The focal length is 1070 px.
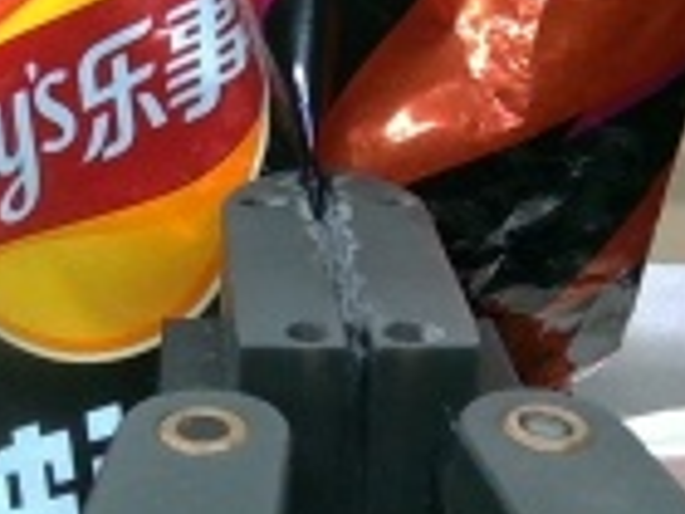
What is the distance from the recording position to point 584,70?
0.385 feet

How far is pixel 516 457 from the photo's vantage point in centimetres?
7.2

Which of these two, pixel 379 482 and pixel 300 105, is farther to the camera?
pixel 300 105

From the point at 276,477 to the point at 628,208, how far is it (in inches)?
3.21

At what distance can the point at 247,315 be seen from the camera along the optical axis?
84mm

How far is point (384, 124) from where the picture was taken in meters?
0.12

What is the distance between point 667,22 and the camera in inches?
4.75

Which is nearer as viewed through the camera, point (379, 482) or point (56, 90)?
point (379, 482)

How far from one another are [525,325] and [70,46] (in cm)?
6.8

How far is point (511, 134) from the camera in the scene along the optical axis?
0.384 feet

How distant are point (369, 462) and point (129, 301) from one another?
44 millimetres

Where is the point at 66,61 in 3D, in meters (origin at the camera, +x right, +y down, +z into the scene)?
(-0.032, -0.022, 0.118)

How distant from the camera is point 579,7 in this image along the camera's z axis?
113 millimetres

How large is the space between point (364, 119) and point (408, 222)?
0.85 inches

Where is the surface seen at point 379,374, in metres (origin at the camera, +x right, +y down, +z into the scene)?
(0.003, 0.009, 0.082)

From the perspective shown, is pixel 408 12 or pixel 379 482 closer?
pixel 379 482

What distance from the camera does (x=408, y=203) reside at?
0.345 feet

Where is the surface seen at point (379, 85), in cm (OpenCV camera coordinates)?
(0.4, -1.9, 11.7)

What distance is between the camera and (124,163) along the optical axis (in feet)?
0.39

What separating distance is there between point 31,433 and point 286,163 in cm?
4.4
